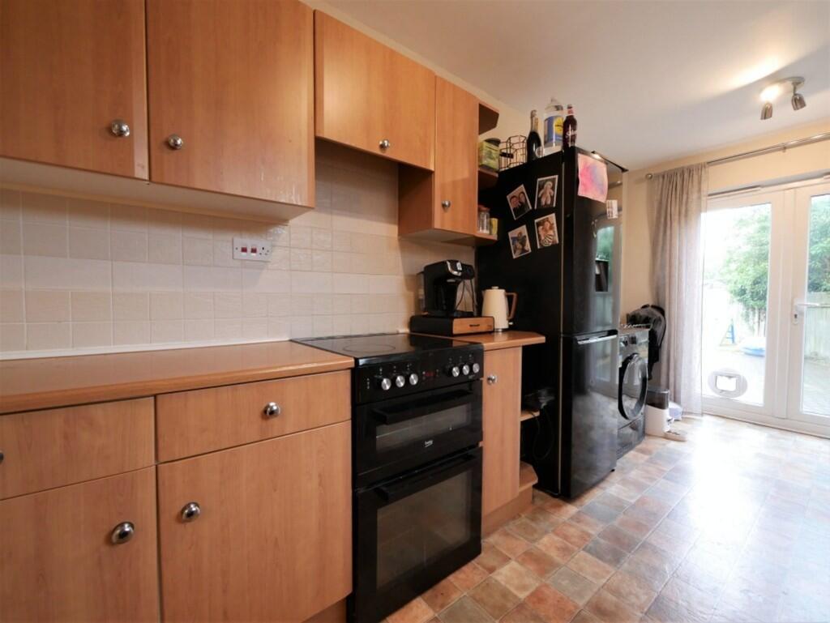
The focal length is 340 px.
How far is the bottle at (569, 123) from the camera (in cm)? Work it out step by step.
Edge pixels: (570, 104), (569, 148)
Actual size ~ 23.4 cm
Size in the image = sqrt((570 - 569)**2 + (148 - 104)**2) = 44 px
Distance = focal length * actual size / size in the image = 340 * 23.4 / 44 = 180.8 cm
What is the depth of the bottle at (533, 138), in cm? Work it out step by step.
Edge pixels: (532, 109), (534, 159)
Actual size ~ 29.1 cm
Size in the image = sqrt((534 - 532)**2 + (159 - 109)**2) = 50 px
Distance = focal length * actual size / size in the image = 340 * 29.1 / 50 = 197.9 cm
